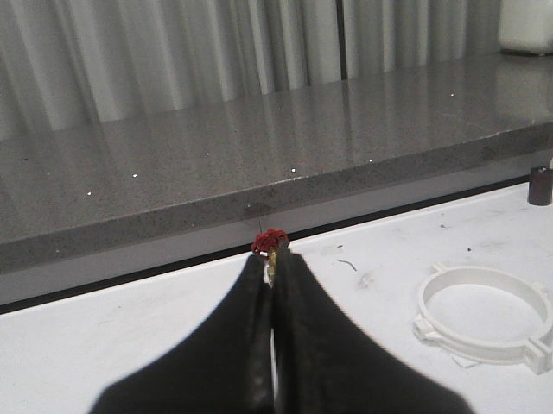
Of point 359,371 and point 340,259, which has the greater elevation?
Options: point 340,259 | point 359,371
point 359,371
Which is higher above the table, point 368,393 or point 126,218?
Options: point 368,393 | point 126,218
point 368,393
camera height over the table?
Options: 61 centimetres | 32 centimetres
32 centimetres
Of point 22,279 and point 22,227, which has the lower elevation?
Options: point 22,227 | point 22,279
point 22,279
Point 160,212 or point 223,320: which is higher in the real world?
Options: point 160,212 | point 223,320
point 223,320
